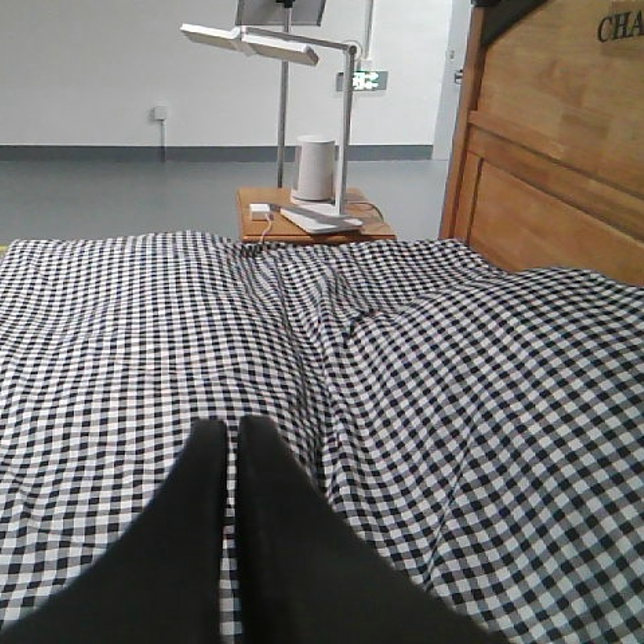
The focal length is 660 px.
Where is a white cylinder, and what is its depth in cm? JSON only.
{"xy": [314, 167], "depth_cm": 186.7}
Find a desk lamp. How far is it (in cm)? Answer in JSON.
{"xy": [264, 46], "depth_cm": 139.4}
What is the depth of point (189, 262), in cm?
124.3
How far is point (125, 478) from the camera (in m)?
0.685
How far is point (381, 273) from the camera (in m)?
1.352
